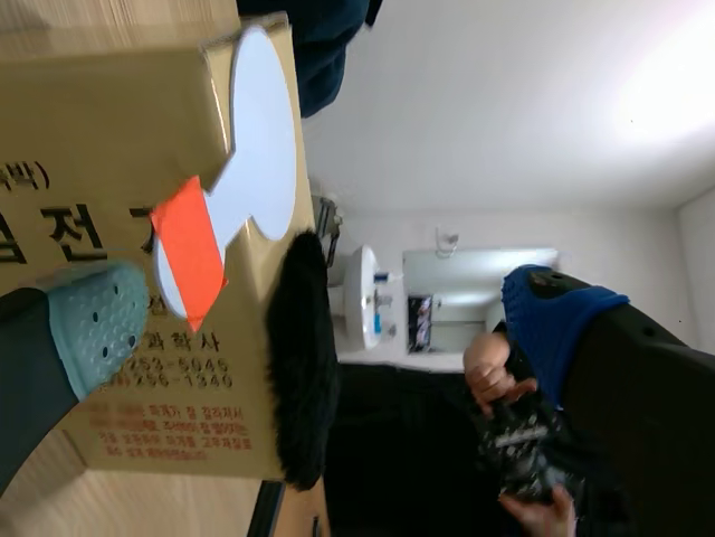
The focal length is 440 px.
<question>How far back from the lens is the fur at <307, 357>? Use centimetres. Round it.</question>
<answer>17</answer>
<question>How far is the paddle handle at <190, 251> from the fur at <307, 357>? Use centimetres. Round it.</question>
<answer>9</answer>
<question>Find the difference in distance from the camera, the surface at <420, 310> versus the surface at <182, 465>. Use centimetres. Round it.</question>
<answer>251</answer>
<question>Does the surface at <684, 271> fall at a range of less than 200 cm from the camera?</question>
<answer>Nope.</answer>
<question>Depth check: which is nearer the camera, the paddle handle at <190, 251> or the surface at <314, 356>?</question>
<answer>paddle handle at <190, 251></answer>
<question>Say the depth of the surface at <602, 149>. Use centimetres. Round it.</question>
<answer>180</answer>
